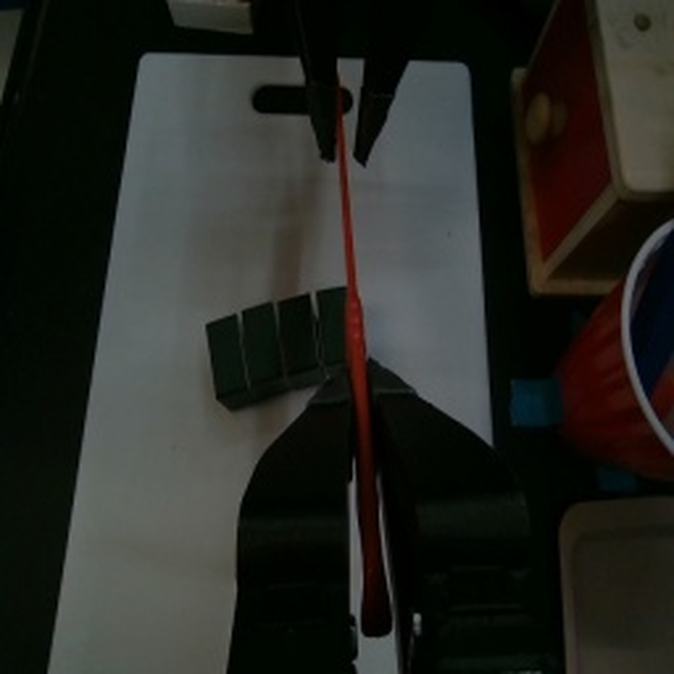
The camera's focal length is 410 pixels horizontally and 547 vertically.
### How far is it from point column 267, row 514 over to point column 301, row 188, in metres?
0.255 m

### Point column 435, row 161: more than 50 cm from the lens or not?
no

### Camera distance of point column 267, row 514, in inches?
2.9 in

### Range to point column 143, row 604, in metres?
0.247 m

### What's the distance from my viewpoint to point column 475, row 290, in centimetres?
28.7 cm

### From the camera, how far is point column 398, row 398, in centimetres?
10.7 cm

